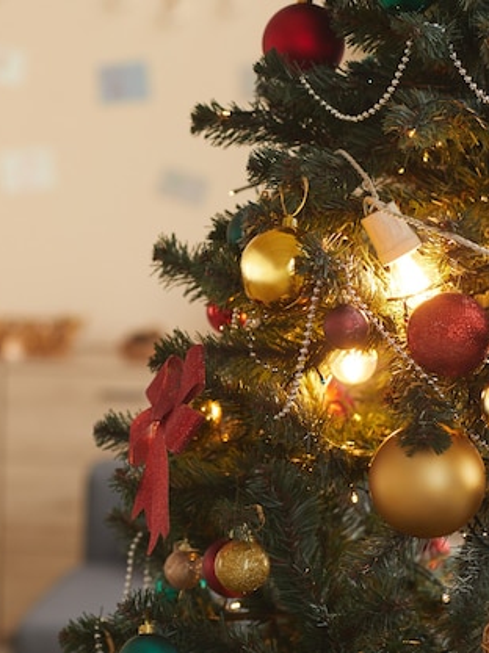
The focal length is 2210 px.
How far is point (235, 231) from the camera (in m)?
1.84
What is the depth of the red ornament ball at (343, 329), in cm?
172.2
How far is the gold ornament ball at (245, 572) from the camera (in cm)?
175.8
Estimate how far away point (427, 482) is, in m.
1.65
